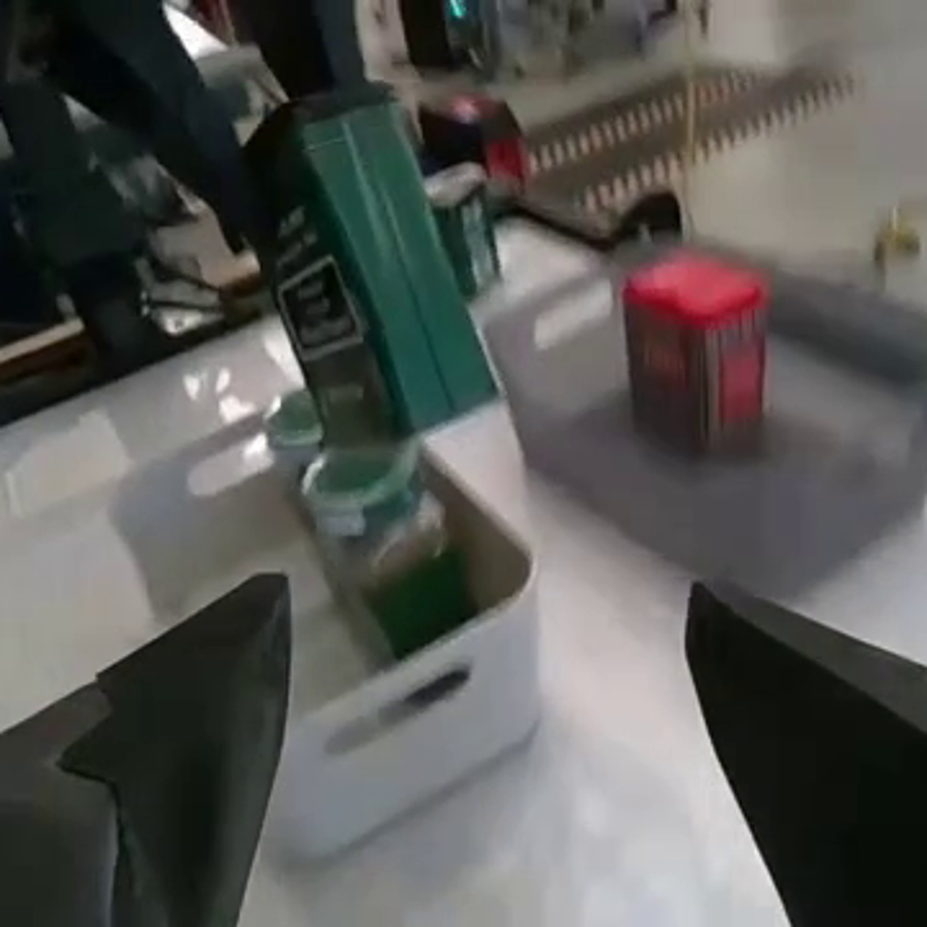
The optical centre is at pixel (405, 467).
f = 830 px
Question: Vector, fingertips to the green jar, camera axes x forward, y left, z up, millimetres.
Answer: (209, 20, -14)

